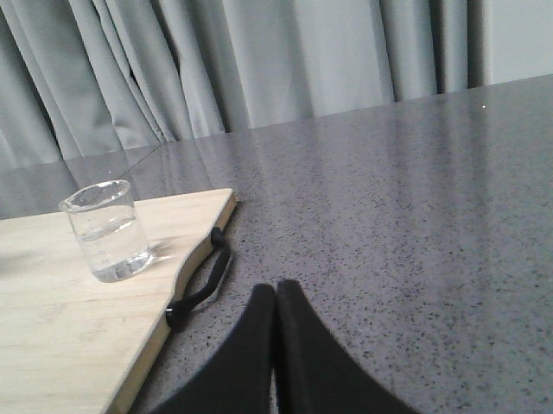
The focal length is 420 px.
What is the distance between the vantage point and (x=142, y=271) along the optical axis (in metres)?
0.31

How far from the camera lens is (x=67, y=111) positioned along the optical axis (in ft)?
2.49

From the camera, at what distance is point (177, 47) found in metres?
0.70

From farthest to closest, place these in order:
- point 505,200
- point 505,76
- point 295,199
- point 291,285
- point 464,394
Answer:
point 505,76 > point 295,199 > point 505,200 > point 464,394 > point 291,285

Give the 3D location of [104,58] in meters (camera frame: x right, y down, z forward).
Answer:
(-0.291, -0.231, 0.706)

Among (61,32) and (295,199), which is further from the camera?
(61,32)

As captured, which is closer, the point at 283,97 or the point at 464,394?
the point at 464,394

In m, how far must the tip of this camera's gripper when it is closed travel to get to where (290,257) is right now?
0.20

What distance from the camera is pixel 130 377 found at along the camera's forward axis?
8.42 inches

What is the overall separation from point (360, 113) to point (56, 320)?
535mm

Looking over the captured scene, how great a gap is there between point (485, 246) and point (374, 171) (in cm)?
17.4

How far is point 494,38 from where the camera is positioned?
0.65 m

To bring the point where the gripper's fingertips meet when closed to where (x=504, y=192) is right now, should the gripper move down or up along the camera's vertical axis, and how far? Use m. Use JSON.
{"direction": "up", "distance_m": 0.036}

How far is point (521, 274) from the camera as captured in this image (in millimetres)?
246

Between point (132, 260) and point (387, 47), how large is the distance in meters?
0.54

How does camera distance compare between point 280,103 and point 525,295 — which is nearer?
point 525,295

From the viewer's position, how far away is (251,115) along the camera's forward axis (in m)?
0.73

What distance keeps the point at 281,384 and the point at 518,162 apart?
370mm

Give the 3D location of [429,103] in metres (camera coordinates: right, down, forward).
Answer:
(0.226, -0.142, 0.643)

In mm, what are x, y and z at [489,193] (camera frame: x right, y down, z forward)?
(169, -3, 344)

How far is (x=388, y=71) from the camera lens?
2.244 ft

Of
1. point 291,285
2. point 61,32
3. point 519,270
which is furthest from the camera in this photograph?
point 61,32

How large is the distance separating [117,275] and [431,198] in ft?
0.83

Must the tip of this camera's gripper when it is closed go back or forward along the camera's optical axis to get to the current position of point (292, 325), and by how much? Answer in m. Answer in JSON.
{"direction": "back", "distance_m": 0.028}

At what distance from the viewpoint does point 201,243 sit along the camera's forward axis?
333 millimetres

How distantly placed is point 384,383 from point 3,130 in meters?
0.85

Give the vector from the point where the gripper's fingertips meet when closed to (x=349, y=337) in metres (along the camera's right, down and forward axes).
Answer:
(0.037, 0.043, 0.110)
